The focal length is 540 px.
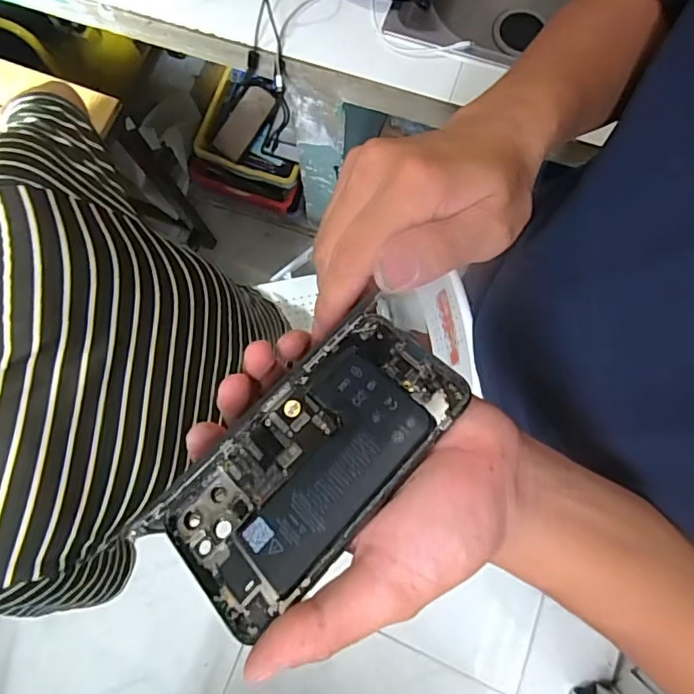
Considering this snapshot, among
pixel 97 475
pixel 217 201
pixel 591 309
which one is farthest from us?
pixel 217 201

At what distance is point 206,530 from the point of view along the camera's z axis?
264mm

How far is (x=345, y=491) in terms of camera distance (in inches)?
10.11

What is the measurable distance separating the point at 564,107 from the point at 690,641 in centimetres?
26.7

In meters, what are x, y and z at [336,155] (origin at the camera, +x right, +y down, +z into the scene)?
(-0.019, -0.350, 0.926)

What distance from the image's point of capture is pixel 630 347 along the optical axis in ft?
0.95

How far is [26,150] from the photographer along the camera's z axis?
520 millimetres

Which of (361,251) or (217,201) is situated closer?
(361,251)

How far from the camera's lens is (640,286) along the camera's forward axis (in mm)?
281

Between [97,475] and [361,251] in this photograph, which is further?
[97,475]

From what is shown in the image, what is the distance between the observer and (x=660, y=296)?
0.27 metres

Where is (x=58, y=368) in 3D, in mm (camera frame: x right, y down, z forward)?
(-272, 14, 513)

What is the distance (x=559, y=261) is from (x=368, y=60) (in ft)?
1.62

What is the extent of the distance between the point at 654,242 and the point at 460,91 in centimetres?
49.4

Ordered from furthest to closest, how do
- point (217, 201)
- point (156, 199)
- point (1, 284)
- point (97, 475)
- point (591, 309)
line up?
point (217, 201) > point (156, 199) > point (97, 475) > point (1, 284) > point (591, 309)

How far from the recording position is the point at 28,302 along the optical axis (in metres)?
0.49

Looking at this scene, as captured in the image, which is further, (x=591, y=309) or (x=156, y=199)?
(x=156, y=199)

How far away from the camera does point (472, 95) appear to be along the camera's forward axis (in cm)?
68.0

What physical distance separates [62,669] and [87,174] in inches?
46.64

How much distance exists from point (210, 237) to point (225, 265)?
97 millimetres

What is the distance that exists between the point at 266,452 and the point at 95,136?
54.6 centimetres

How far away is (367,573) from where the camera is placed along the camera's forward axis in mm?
236

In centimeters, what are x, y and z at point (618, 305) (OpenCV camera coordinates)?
(14.4, -2.6, 29.6)
